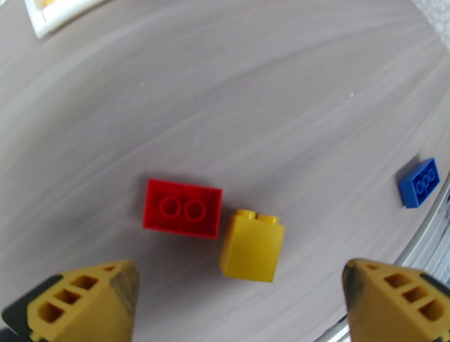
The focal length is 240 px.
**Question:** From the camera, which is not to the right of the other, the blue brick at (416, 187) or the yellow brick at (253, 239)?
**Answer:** The yellow brick.

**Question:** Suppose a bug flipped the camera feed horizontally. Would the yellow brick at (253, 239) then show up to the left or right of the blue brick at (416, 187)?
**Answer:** Right.

